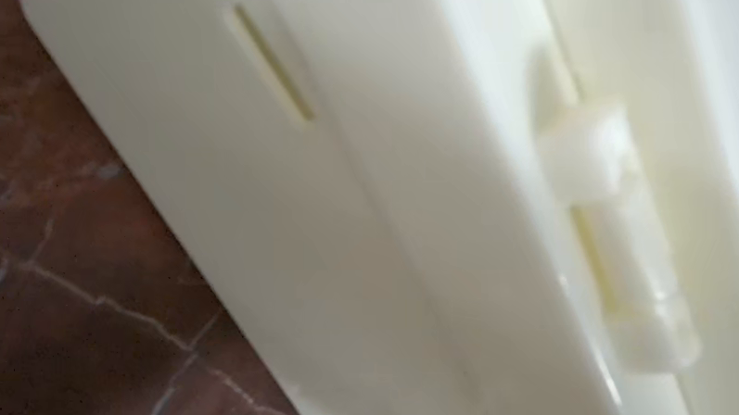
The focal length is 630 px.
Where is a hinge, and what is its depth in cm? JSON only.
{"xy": [612, 245], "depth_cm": 7.1}
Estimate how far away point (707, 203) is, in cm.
7.0
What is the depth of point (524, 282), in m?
0.074
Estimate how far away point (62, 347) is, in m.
0.106
